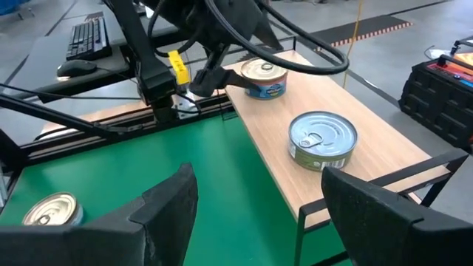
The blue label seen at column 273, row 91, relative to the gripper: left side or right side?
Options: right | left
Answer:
right
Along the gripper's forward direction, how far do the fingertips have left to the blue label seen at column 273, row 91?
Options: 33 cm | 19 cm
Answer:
33 cm
